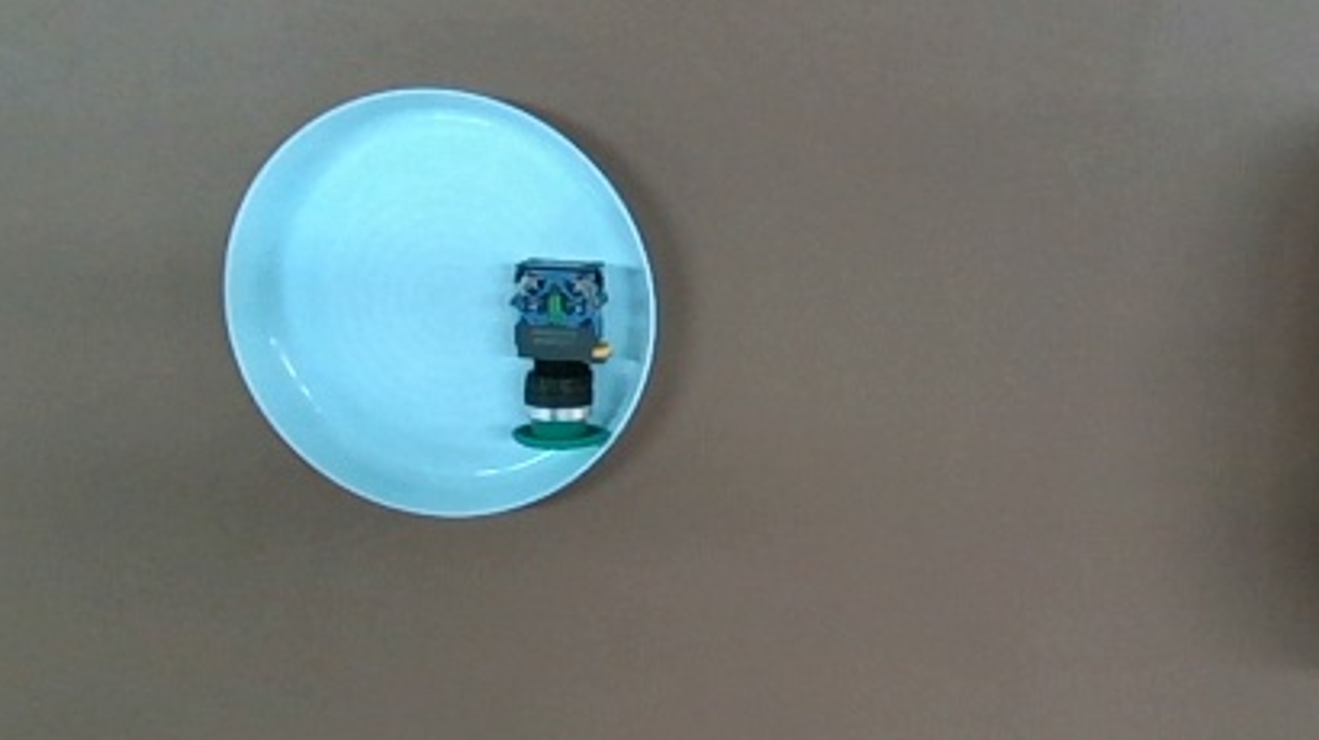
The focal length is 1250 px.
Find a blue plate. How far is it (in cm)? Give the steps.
Pixel: (384, 233)
Edges: (440, 91), (440, 513)
Size in the image = 513 - 91 = 422 px
Real size ~ 18.3 cm
Distance from the camera = focal length * real size / size in the image = 1250 * 18.3 / 422 = 54.2 cm
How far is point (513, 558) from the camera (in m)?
0.573
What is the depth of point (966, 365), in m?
0.544
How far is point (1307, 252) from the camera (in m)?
0.528
